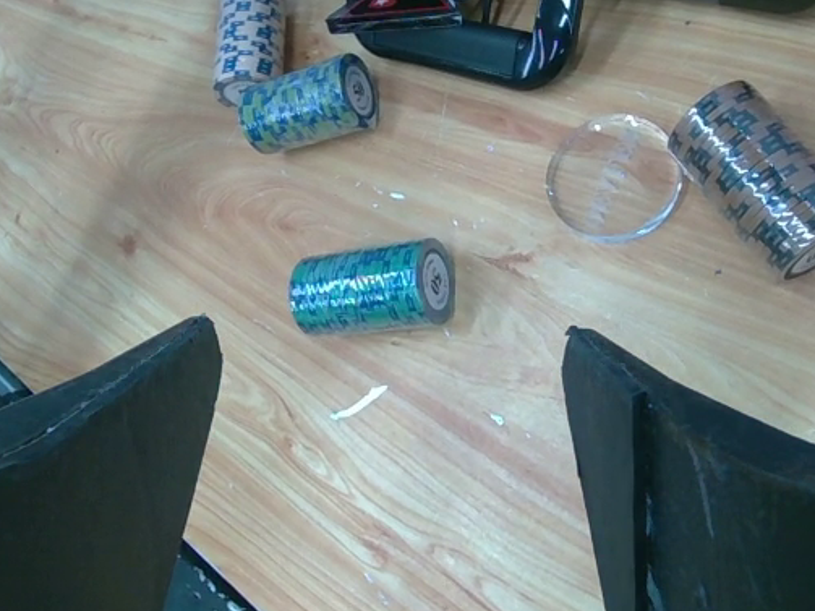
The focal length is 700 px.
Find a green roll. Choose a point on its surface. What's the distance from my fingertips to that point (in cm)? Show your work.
Where the fingertips would meet: pixel (388, 336), depth ≈ 14.9 cm
Green roll: pixel (378, 289), depth ≈ 30.4 cm
Ahead = object depth − fingertip depth = 30.4 − 14.9 = 15.5 cm
Right of the fingertips ≈ -1.0 cm
Down from the fingertips ≈ -0.2 cm
Distance = √(ahead² + right² + down²) = √(15.5² + (-1.0)² + (-0.2)²) = 15.5 cm
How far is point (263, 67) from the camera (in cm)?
39.5
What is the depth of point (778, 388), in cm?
25.7
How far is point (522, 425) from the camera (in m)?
0.298
